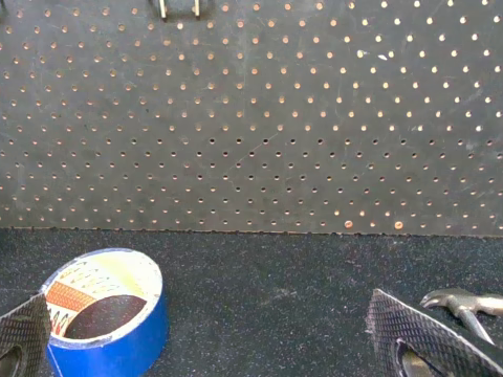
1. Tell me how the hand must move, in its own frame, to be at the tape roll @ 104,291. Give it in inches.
Left 3.7 inches, down 5.6 inches, forward 5.7 inches.
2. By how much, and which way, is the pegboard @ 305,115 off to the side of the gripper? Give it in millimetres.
Right 83 millimetres.
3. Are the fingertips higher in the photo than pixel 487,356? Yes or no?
Yes.
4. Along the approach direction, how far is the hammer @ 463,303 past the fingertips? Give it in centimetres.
12.2 centimetres.
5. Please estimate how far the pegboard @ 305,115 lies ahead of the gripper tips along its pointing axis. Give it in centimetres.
23.4 centimetres.
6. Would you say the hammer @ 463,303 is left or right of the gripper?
Right.
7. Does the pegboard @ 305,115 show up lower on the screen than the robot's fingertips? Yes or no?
No.
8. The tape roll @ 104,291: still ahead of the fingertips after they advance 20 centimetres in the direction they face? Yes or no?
No.
